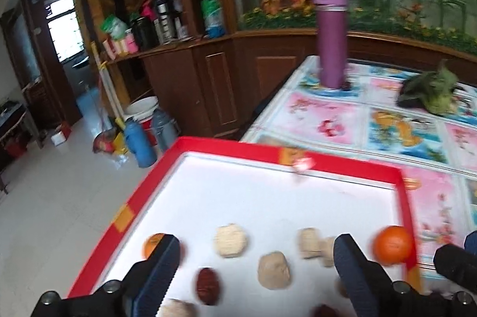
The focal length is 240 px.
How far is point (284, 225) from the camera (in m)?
0.21
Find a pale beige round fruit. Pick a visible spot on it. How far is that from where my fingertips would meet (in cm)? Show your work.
Where the fingertips would meet: at (255, 238), depth ≈ 13.1 cm
Pale beige round fruit: at (274, 273), depth ≈ 16.1 cm
Ahead = object depth - fingertip depth = 16.1 - 13.1 = 3.0 cm
Right of the fingertips ≈ 1.4 cm
Down from the fingertips ≈ 3.5 cm
Straight-line distance = sqrt(ahead^2 + right^2 + down^2) = sqrt(3.0^2 + 1.4^2 + 3.5^2) = 4.8 cm
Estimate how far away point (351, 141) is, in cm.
30.7
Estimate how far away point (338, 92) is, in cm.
42.3
